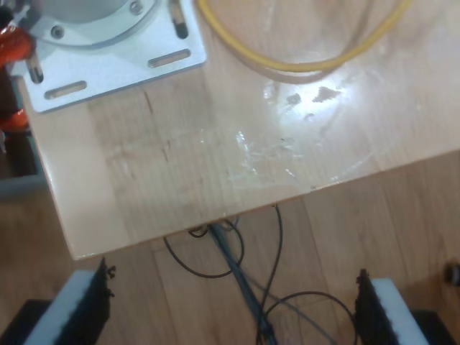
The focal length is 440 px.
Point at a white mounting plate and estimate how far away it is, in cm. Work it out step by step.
Pixel: (117, 66)
Opposite edges: (25, 82), (198, 26)
Size in pixels = √((198 − 25)² + (82 − 26)²) = 182 px
Physical size ≈ 12.5 cm
Distance from the camera = focal length × physical size / size in pixels = 440 × 12.5 / 182 = 30.2 cm
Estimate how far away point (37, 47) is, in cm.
30.2
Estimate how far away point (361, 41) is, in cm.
31.5
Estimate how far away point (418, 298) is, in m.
1.105
